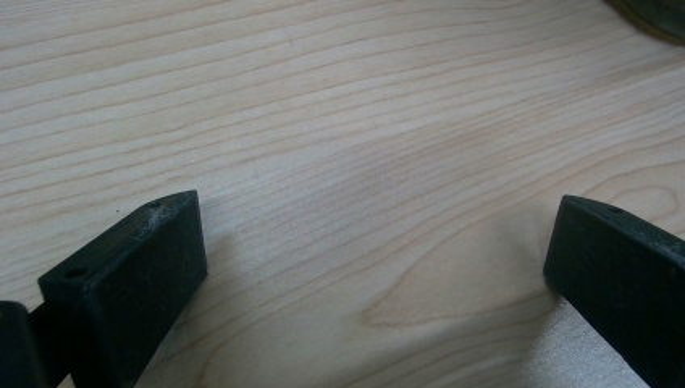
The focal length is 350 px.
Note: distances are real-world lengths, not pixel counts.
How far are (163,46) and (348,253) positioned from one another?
106mm

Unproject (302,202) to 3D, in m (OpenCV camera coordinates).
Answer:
(-0.012, 0.003, 0.105)

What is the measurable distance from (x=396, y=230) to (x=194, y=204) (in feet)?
0.178

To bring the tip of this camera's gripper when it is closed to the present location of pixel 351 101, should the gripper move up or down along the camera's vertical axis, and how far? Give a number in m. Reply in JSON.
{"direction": "up", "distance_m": 0.040}

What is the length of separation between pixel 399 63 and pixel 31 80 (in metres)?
0.133

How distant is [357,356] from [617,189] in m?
0.093

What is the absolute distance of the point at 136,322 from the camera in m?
0.064

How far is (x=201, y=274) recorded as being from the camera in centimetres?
9.1

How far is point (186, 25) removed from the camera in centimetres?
13.7

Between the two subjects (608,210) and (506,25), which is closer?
(608,210)

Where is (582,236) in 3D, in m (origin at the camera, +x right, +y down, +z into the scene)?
(0.051, 0.009, 0.074)

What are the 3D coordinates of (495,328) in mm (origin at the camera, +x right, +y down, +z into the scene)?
(39, 35, 90)

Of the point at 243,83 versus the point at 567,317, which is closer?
the point at 567,317

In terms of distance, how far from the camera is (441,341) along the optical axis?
0.089 m

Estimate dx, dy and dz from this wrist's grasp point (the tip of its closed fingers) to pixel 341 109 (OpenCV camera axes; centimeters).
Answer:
(-1.0, -3.6, 0.6)

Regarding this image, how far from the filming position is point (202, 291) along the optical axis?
94 millimetres

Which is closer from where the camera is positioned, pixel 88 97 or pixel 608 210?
pixel 608 210

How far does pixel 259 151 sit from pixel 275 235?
1.15 inches

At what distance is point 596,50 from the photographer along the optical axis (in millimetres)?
131

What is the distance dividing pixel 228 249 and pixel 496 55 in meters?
0.116

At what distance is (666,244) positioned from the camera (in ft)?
0.197

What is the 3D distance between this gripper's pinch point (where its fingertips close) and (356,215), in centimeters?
1.2

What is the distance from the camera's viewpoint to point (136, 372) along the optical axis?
2.48 inches

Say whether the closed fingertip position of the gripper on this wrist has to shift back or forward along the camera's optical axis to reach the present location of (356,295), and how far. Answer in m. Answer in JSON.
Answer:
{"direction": "back", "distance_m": 0.020}

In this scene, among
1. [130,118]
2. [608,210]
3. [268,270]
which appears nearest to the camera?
[608,210]

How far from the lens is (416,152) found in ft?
0.368

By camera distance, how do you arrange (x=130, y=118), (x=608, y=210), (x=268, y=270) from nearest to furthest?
(x=608, y=210), (x=268, y=270), (x=130, y=118)
